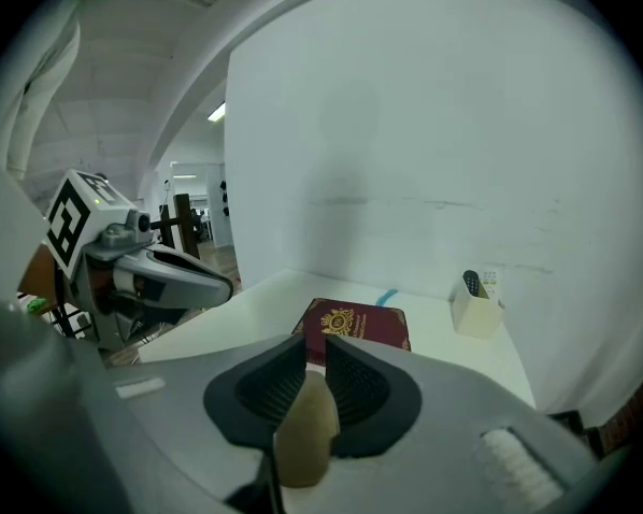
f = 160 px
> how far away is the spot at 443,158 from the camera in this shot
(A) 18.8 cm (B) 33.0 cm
(B) 33.0 cm
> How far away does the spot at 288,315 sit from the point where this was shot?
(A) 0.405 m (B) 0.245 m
(A) 0.405 m
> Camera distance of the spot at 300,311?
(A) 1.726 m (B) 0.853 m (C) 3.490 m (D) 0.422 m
(D) 0.422 m
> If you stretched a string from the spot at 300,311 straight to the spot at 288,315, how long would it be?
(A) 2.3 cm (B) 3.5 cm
(B) 3.5 cm
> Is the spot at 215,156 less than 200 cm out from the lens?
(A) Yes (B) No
(B) No
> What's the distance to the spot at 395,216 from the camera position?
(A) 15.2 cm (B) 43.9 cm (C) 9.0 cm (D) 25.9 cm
(B) 43.9 cm
